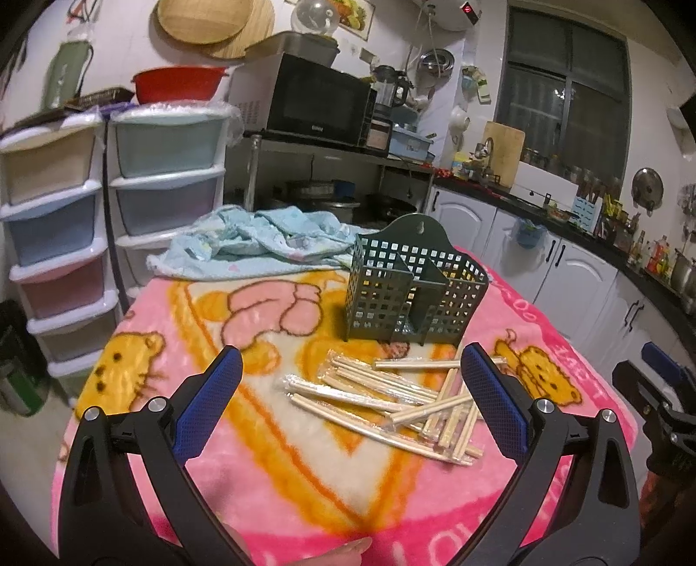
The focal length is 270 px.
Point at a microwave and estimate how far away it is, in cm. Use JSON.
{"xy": [281, 93], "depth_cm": 61.6}
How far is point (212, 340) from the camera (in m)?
0.285
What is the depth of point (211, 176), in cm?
61.3
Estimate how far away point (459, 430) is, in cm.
22.3
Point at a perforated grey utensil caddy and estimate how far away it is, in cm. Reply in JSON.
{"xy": [387, 284], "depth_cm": 30.7}
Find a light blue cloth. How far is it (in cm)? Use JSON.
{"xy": [230, 242], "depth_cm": 43.2}
